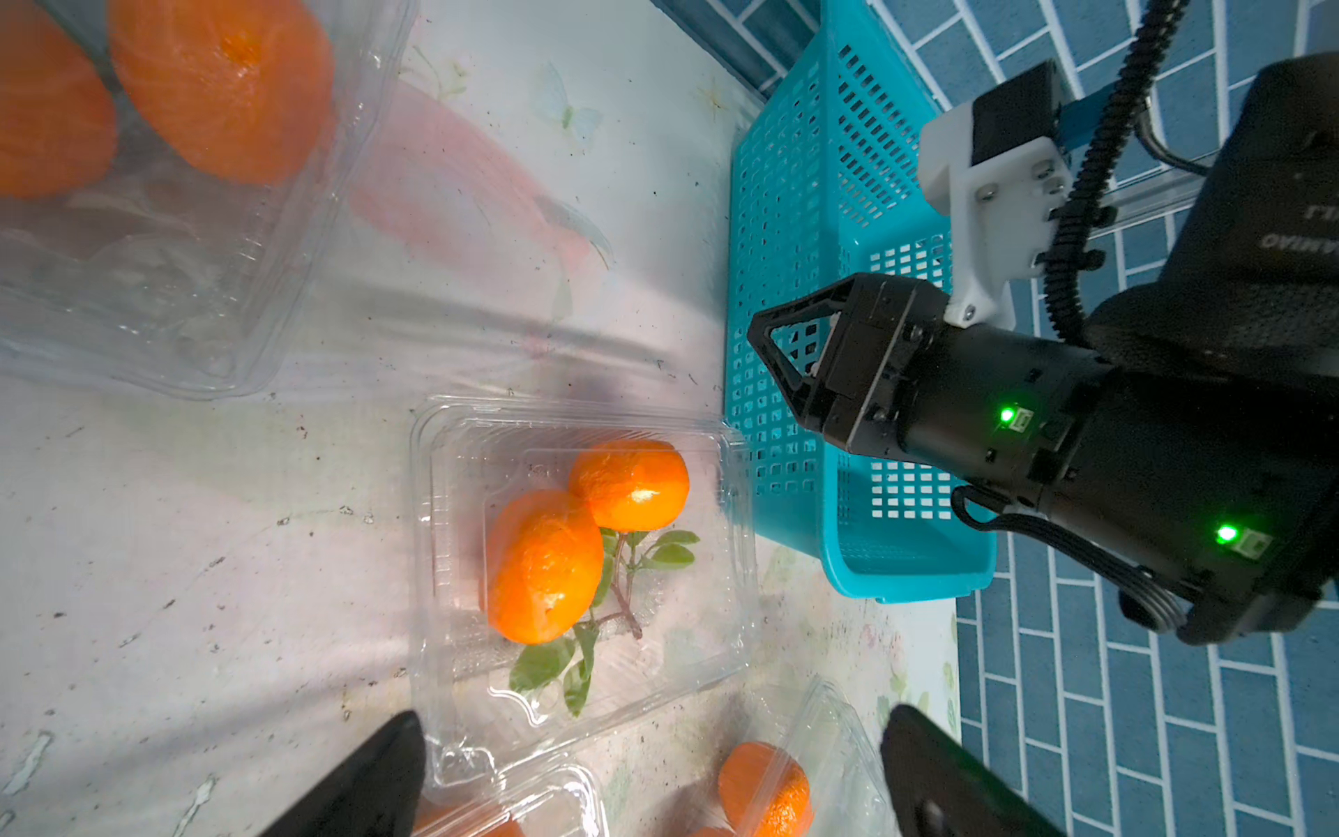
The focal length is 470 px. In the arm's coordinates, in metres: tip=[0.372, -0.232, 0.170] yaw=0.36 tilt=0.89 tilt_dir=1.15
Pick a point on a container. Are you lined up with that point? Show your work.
Container: at (495, 448)
Spot straight below the gripper: (431, 600)
Error right in the picture ~ 0.027 m
Error up in the picture ~ 0.067 m
Picture right, in the arm's axes = (cos(yaw), sin(yaw)) = (cos(0.36), sin(0.36)) = (0.936, 0.352)
Picture up, in the arm's axes = (-sin(yaw), cos(yaw)) = (-0.352, 0.936)
Move = error right * picture right + error up * picture up = 0.027 * (0.936, 0.352) + 0.067 * (-0.352, 0.936) = (0.002, 0.072) m
Target = tip + move = (0.372, -0.232) + (0.002, 0.072) = (0.374, -0.160) m
Length of the move = sqrt(0.002**2 + 0.072**2) = 0.072 m
Lined up (within 0.02 m)? 0.072 >= 0.02, so no
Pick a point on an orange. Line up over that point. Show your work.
Orange: at (225, 68)
Spot straight below the gripper: (431, 600)
Error right in the picture ~ -0.080 m
Error up in the picture ~ 0.163 m
Picture right, in the arm's axes = (cos(yaw), sin(yaw)) = (cos(0.36), sin(0.36)) = (0.936, 0.352)
Picture up, in the arm's axes = (-sin(yaw), cos(yaw)) = (-0.352, 0.936)
Move = error right * picture right + error up * picture up = -0.080 * (0.936, 0.352) + 0.163 * (-0.352, 0.936) = (-0.132, 0.124) m
Target = tip + move = (0.372, -0.232) + (-0.132, 0.124) = (0.240, -0.108) m
Length of the move = sqrt((-0.132)**2 + 0.124**2) = 0.181 m
Lined up before the move (within 0.02 m)? 0.181 >= 0.02, so no
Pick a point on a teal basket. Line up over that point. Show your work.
Teal basket: at (830, 210)
Spot straight below the gripper: (431, 600)
Error right in the picture ~ 0.179 m
Error up in the picture ~ 0.198 m
Picture right, in the arm's axes = (cos(yaw), sin(yaw)) = (cos(0.36), sin(0.36)) = (0.936, 0.352)
Picture up, in the arm's axes = (-sin(yaw), cos(yaw)) = (-0.352, 0.936)
Move = error right * picture right + error up * picture up = 0.179 * (0.936, 0.352) + 0.198 * (-0.352, 0.936) = (0.098, 0.248) m
Target = tip + move = (0.372, -0.232) + (0.098, 0.248) = (0.470, 0.016) m
Length of the move = sqrt(0.098**2 + 0.248**2) = 0.267 m
Lined up before the move (within 0.02 m)? 0.267 >= 0.02, so no
